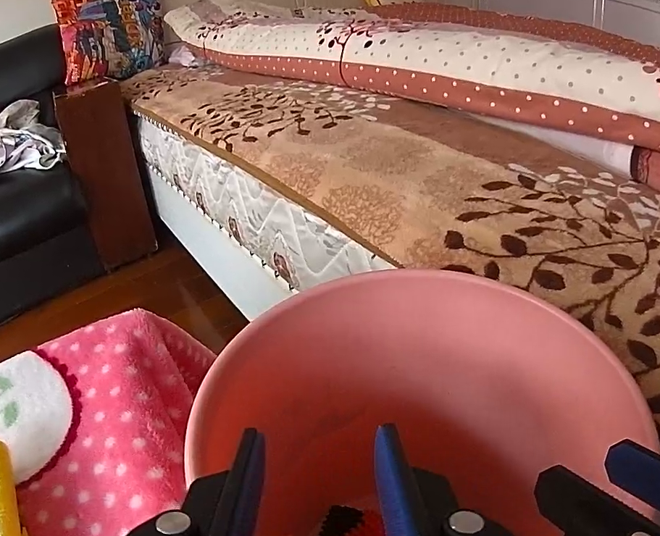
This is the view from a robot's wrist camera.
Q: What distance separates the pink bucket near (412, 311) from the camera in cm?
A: 28.2 centimetres
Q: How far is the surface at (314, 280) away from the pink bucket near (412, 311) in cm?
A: 29.5 centimetres
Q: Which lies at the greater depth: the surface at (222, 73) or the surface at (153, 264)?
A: the surface at (153, 264)
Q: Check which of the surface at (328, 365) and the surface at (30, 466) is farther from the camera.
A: the surface at (328, 365)
